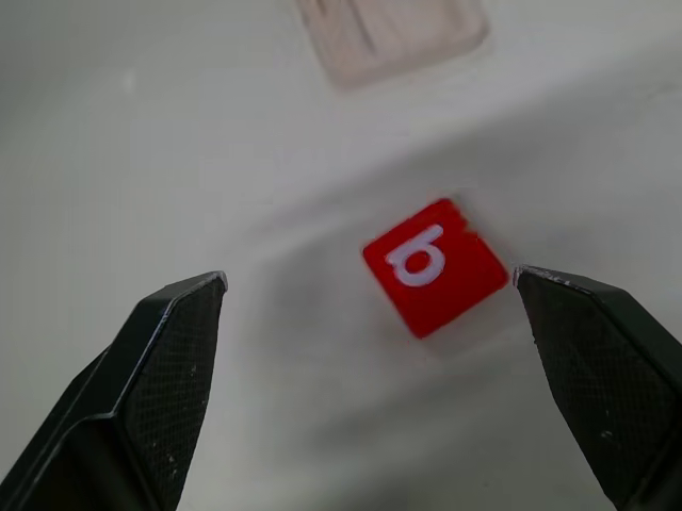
Looking at this photo, what's the depth of pixel (x=405, y=134) in cm?
Answer: Approximately 14.0 centimetres
Which has more distance from the camera: pixel (x=151, y=443) or pixel (x=351, y=427)?
Answer: Pixel (x=351, y=427)
camera to pixel (x=408, y=44) distance pls
Measure in cm.
Answer: Approximately 15.2 centimetres
I need the actual distance from pixel (x=449, y=193) to pixel (x=115, y=372), not the on-screen one. Measure in cm.
Answer: Approximately 10.1 centimetres
Could you figure out which of pixel (x=115, y=372) and pixel (x=564, y=382) is farther away?
Answer: Pixel (x=564, y=382)
